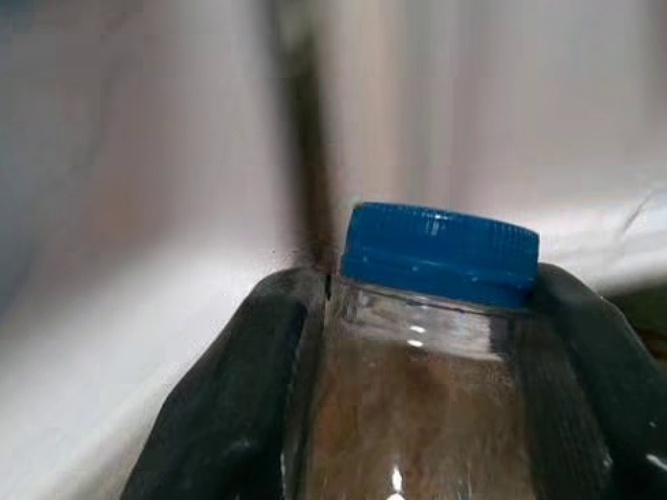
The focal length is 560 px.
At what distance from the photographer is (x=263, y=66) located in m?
0.338

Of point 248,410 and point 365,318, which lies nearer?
point 248,410

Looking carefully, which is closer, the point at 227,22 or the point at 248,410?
the point at 248,410

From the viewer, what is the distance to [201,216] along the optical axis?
43.9 cm

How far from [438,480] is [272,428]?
35 mm

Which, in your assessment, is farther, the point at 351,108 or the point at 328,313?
the point at 351,108

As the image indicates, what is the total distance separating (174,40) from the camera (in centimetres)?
36.1

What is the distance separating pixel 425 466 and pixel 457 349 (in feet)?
0.060

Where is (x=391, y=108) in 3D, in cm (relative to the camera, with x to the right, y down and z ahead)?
(3.5, -8.5, 32.9)

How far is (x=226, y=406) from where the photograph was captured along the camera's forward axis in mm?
64

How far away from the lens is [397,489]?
85 mm

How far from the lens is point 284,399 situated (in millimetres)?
68

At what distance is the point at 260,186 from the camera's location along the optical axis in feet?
1.298

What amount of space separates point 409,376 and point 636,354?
1.29 inches

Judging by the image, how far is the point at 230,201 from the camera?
0.417 metres

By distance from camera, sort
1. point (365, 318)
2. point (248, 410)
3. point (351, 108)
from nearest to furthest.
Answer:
point (248, 410)
point (365, 318)
point (351, 108)

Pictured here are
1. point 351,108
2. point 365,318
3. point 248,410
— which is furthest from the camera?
point 351,108

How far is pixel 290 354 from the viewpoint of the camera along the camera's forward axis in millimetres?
74

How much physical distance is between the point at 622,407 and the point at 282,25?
30.2cm

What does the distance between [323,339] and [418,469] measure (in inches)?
0.98

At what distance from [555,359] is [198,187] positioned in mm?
378

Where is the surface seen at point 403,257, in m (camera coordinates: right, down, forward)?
(0.011, 0.001, 0.085)

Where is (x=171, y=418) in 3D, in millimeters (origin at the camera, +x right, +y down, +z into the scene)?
(-18, 19, 65)
